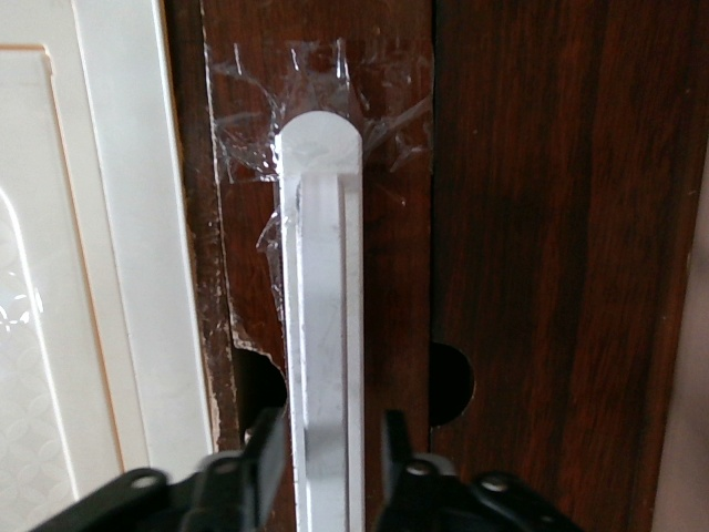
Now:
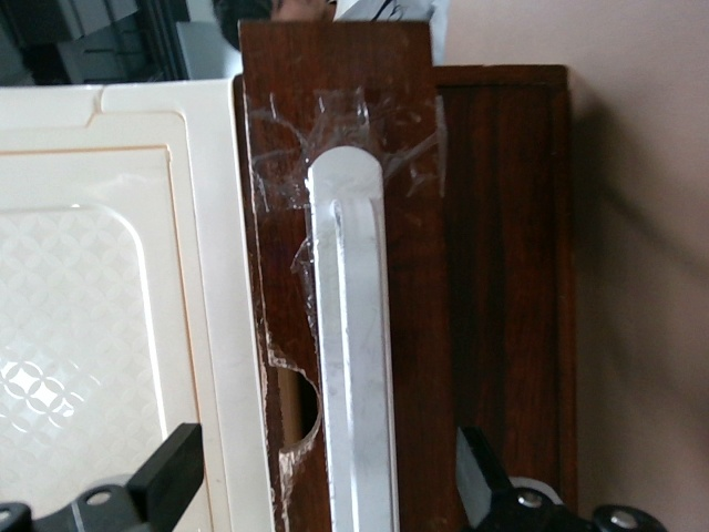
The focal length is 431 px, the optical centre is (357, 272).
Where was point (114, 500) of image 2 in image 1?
on the gripper
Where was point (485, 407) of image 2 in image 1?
[531, 465]
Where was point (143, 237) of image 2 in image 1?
[19, 201]
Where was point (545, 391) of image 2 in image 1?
[620, 448]
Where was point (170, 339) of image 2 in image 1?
[73, 355]
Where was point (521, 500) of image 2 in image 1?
on the gripper
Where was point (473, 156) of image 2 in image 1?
[556, 91]
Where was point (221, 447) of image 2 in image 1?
hidden
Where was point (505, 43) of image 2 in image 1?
out of view
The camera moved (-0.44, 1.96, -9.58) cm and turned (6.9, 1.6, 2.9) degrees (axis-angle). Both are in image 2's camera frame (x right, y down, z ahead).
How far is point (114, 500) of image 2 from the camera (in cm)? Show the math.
In image 1: it moves with the camera, so can't triangulate
Depth ≈ 9.9 cm
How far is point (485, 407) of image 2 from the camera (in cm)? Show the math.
In image 1: (531, 465)
Lens distortion: small
Without the rotation = (531, 465) rotated by (-6.9, -1.6, -2.9) degrees = (539, 519)
Shift in y = 519 - 407 = 112 px
Pixels from centre = 519 - 272 = 247 px
Depth = (focal length · move down - pixels from centre · move ahead) / shift = (431 · 1.96 - 247 · (-9.58)) / 112 = (844.76 - (-2366.26)) / 112 = 3211.02 / 112 = 28.7 cm
